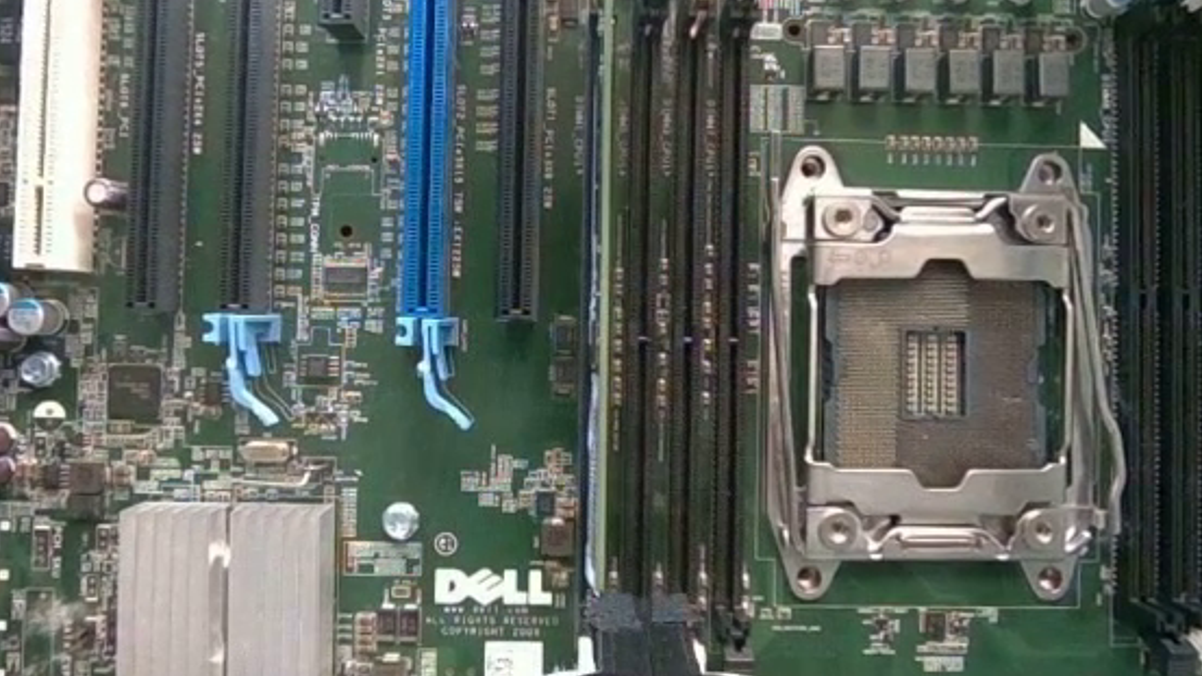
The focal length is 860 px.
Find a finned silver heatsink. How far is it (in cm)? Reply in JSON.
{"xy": [227, 603], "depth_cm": 18.8}
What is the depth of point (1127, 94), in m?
0.20
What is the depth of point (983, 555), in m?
0.20
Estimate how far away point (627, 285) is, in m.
0.20
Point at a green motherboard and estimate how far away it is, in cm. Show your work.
Pixel: (474, 587)
Endpoints: (20, 292), (1118, 292)
Apparent size = 1118 - 20 = 1098 px
Actual size ≈ 25.7 cm
Distance from the camera = focal length · actual size / apparent size = 860 · 25.7 / 1098 = 20.1 cm
